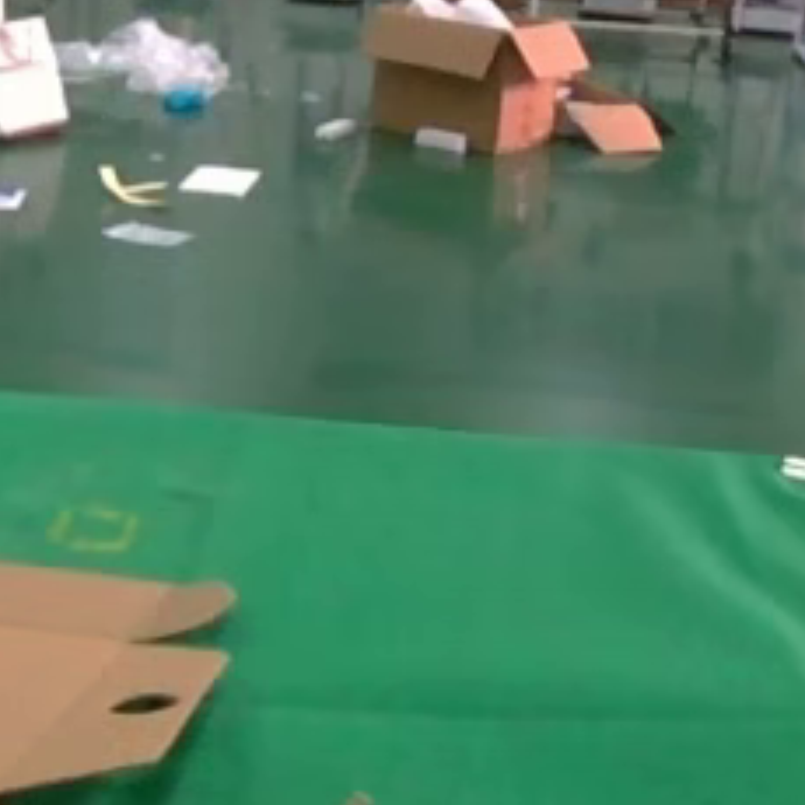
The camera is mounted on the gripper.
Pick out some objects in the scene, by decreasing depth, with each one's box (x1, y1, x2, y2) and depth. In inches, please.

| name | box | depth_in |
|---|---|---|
| clear plastic bag | [56, 18, 228, 98] | 195.8 |
| brown cardboard box | [564, 80, 662, 158] | 187.0 |
| brown cardboard box | [364, 7, 588, 154] | 171.2 |

